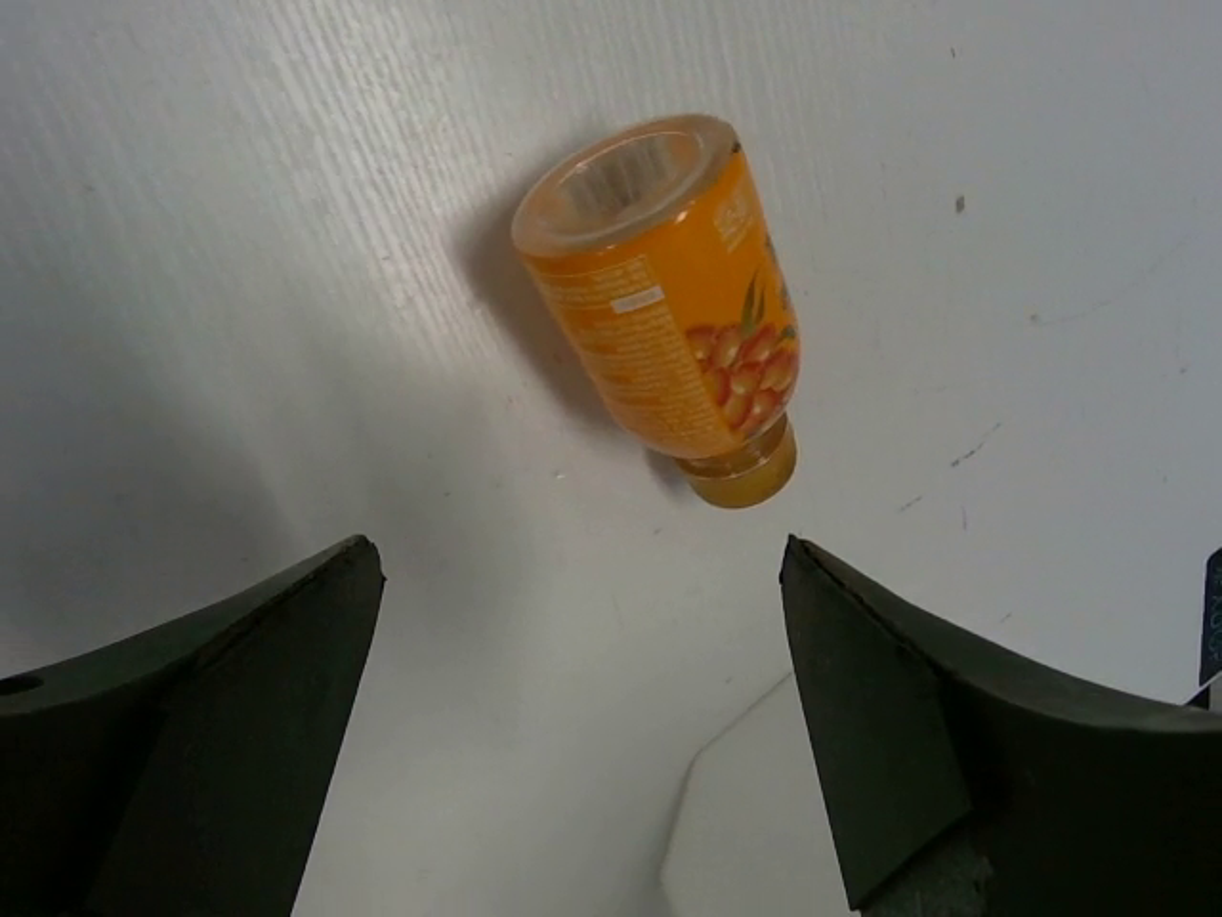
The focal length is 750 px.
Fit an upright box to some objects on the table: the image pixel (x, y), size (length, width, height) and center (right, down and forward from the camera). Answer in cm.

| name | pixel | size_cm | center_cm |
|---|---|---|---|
| orange plastic bottle | [650, 247] | [11.7, 5.8, 7.3] | [1.7, -3.1, 21.9] |

